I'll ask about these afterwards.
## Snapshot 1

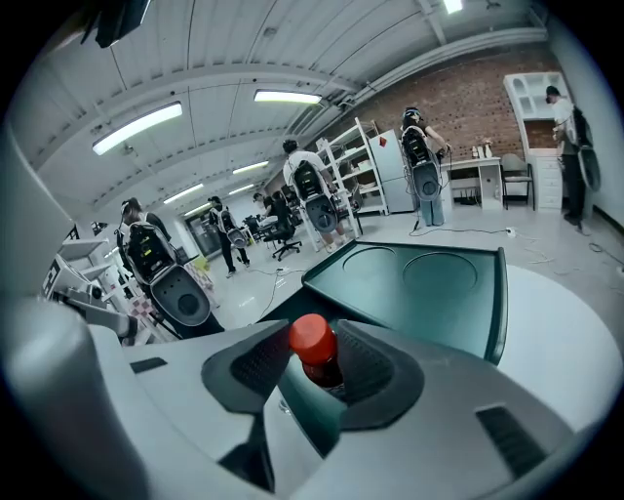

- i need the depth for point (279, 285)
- 1.91 metres
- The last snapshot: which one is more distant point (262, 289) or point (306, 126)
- point (306, 126)
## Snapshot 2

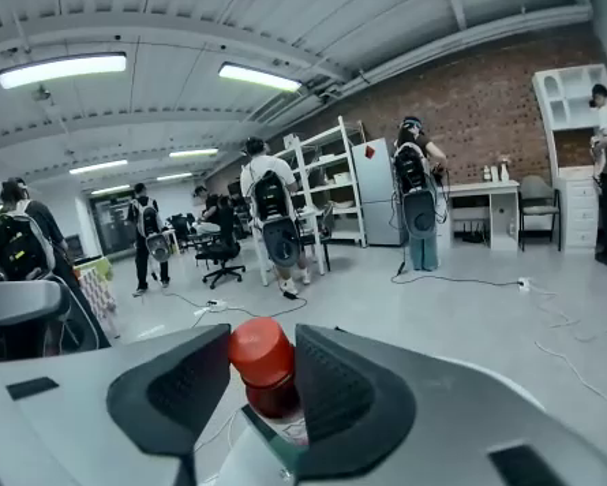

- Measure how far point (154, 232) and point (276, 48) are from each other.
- 3.07 metres
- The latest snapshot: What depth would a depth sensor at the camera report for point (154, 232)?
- 2.59 metres
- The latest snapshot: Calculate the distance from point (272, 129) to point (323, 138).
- 1.88 metres
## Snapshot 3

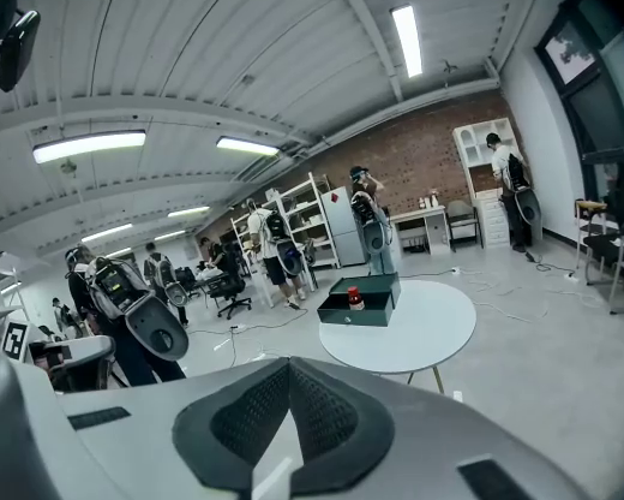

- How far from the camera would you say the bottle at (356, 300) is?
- 0.58 metres
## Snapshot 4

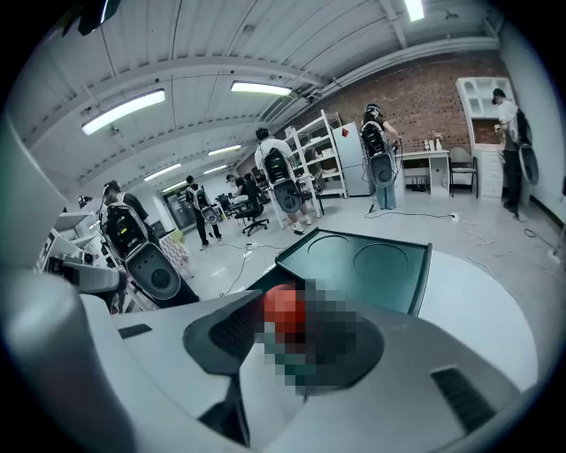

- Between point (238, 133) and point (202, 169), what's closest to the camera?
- point (238, 133)
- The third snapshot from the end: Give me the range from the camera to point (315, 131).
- 4.02 metres
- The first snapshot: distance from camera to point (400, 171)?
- 2.27 metres
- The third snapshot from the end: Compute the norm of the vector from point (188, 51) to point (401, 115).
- 3.15 metres
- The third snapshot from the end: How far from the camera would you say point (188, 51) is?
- 1.57 metres
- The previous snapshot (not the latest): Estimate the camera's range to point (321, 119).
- 3.27 metres
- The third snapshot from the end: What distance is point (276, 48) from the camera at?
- 1.88 metres
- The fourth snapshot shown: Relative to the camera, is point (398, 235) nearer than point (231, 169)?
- yes
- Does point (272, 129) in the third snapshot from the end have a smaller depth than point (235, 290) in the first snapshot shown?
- no
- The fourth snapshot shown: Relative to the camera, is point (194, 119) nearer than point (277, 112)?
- yes
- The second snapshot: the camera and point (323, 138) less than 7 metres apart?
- yes
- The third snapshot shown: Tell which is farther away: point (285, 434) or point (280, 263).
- point (280, 263)
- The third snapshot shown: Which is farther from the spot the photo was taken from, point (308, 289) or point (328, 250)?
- point (328, 250)
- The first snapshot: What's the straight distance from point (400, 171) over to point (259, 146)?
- 3.93 metres
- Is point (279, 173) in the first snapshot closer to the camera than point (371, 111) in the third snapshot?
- no
